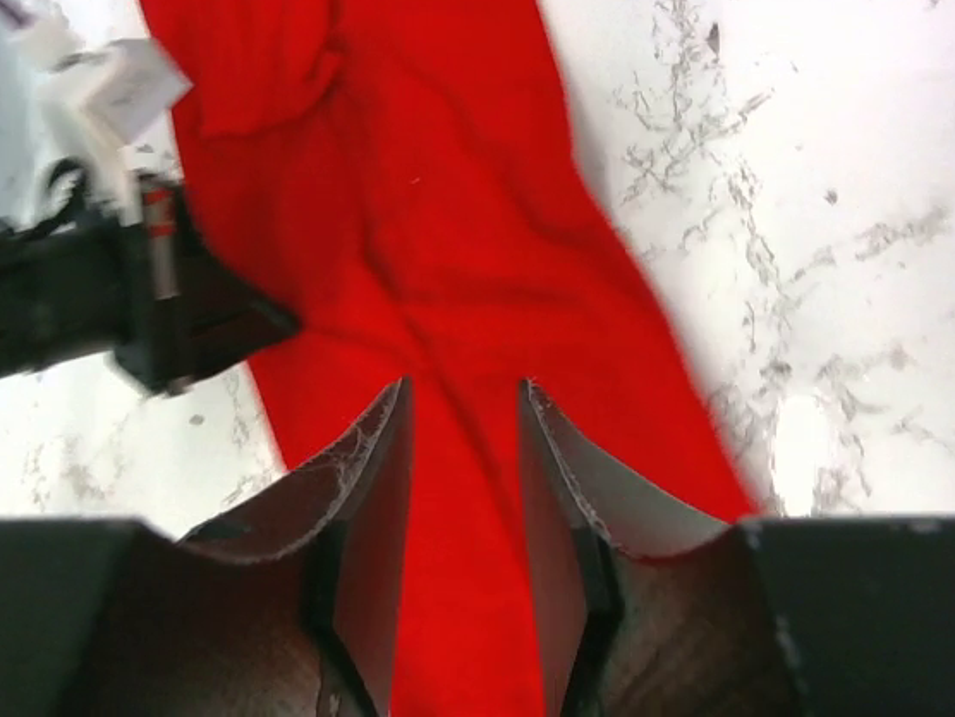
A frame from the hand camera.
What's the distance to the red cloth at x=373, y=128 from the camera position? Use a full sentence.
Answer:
The red cloth has a depth from the camera of 0.378 m.
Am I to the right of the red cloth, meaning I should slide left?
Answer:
Yep
